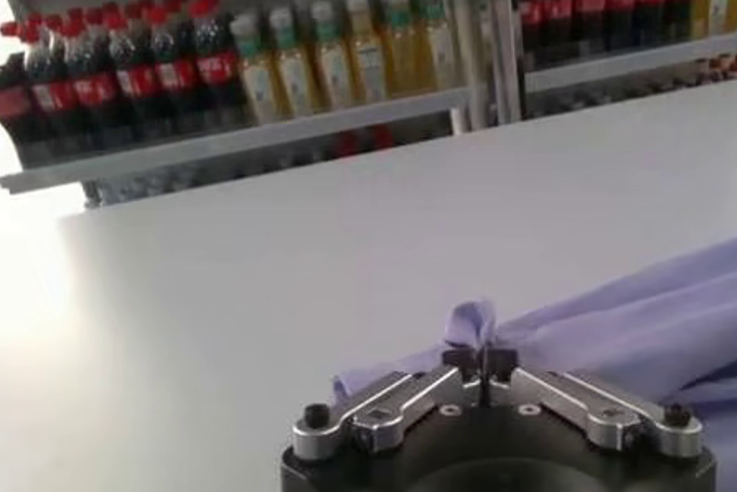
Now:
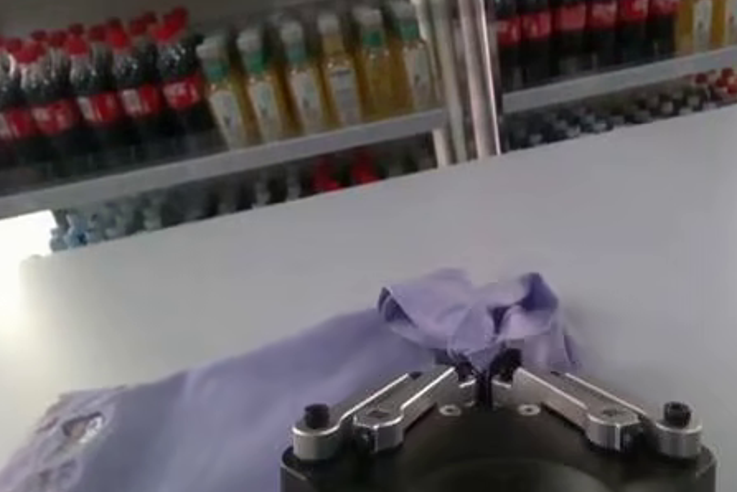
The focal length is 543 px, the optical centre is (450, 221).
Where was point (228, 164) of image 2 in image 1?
[256, 139]
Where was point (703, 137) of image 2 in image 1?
[726, 105]
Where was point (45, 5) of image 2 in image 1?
out of view
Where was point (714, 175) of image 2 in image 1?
out of view
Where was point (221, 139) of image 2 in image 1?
[253, 113]
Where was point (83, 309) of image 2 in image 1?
[162, 248]
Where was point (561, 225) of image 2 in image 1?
[598, 177]
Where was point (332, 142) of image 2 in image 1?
[358, 118]
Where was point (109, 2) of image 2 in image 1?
out of view
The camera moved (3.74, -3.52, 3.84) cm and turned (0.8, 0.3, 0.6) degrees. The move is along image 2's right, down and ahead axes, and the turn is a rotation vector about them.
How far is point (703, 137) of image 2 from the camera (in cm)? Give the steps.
Same point in image 1: (726, 105)
Lens distortion: small
Corrected for the turn = (726, 105) rotated by (-0.8, -0.3, -0.6) degrees = (720, 110)
Shift in y = 110 − 137 = -27 px
Pixels from centre = 110 − 221 = -111 px
Depth = (focal length × move down − pixels from centre × move ahead) ÷ shift = (543 × (-3.52) − (-111) × 3.84) ÷ (-27) = (-1911.36 − (-426.24)) ÷ (-27) = -1485.12 ÷ (-27) = 55.0 cm
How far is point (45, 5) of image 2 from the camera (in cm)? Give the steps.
Same point in image 1: out of view, so can't triangulate
Depth by eye ≈ 115.2 cm
